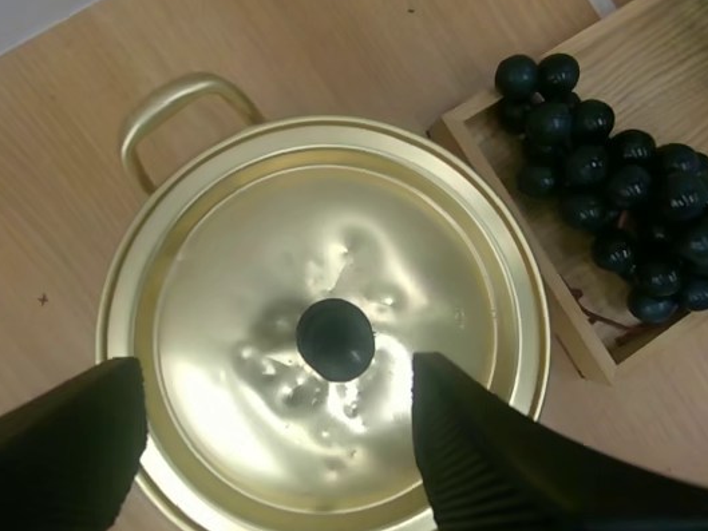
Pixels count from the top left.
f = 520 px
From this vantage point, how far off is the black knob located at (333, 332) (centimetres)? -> 17.4 cm
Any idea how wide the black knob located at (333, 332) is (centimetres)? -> 2.8 cm
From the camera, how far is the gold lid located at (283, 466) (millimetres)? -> 197 mm
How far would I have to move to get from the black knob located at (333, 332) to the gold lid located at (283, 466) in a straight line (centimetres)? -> 6.2 cm
